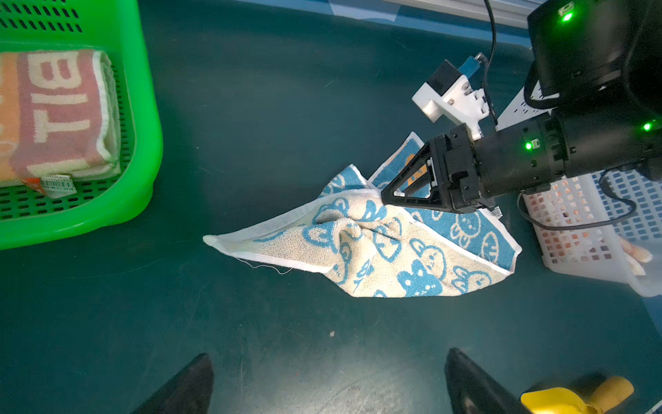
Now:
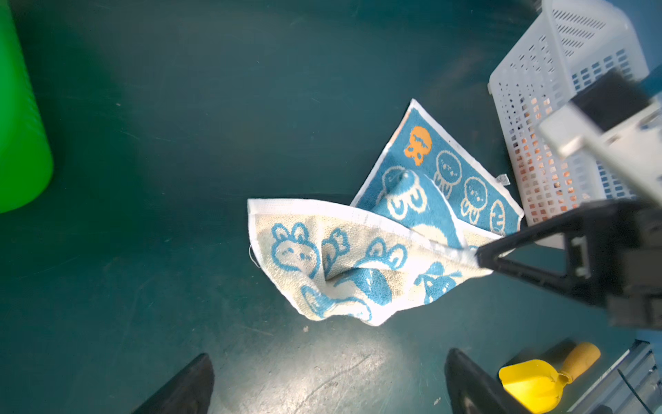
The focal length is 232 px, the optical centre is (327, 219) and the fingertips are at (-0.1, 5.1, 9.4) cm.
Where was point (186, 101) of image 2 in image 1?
[243, 144]
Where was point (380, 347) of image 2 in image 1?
[400, 358]
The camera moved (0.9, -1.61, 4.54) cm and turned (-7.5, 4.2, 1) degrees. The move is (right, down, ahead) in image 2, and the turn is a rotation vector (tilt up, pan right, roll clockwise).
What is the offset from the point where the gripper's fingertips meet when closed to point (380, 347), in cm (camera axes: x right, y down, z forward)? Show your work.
In image 1: (400, 358)
Lens distortion: small
With the camera's turn undone = (400, 358) rotated by (7.5, -4.2, -1) degrees = (380, 316)
Disparity in y = 316 − 347 = -31 px
Pixels from centre = 316 − 219 = 97 px
Depth = (focal length × move down − pixels from centre × move ahead) / disparity = (232 × (-1.61) − 97 × 4.54) / (-31) = (-373.52 − 440.38) / (-31) = -813.9 / (-31) = 26.3 cm
Right of the camera ≈ 6.0 cm
Down from the camera ≈ 13.5 cm
From the fingertips = (right, down, depth) − fingertips = (6.0, 13.5, 26.3) − (-0.1, 5.1, 9.4) = (6.1, 8.4, 16.9) cm
Between the fingers? no
